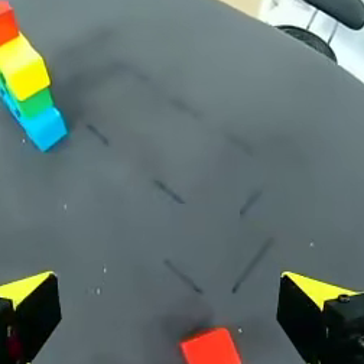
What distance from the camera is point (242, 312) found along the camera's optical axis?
0.208 m

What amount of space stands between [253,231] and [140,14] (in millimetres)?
328

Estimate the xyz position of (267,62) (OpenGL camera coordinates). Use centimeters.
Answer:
(10.5, 14.5, -34.3)

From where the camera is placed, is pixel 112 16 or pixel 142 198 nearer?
pixel 142 198

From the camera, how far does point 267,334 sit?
0.657 feet

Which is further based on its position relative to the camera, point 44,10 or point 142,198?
point 44,10

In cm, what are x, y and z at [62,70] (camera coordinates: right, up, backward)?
(-13.8, 12.9, -31.9)

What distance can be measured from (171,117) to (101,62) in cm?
11.7

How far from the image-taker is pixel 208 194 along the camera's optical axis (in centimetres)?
25.4

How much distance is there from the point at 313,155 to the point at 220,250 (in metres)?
0.136

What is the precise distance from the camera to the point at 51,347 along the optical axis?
186 mm

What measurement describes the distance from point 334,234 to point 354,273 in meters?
0.040

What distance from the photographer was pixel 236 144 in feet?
0.917

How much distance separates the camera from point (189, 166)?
26.6cm

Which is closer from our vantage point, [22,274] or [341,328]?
[341,328]

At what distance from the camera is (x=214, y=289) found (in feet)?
0.709

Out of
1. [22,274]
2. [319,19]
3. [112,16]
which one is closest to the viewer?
[22,274]

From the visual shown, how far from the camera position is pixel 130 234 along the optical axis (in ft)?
0.767

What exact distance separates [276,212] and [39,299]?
0.671 feet

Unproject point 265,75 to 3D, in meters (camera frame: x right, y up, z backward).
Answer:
(0.096, 0.123, -0.330)

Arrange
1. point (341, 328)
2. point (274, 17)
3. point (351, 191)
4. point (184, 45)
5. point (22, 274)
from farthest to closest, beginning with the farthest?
point (274, 17) > point (184, 45) > point (351, 191) > point (22, 274) > point (341, 328)

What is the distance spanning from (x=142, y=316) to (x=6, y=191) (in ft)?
0.529

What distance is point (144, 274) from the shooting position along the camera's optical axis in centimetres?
21.9
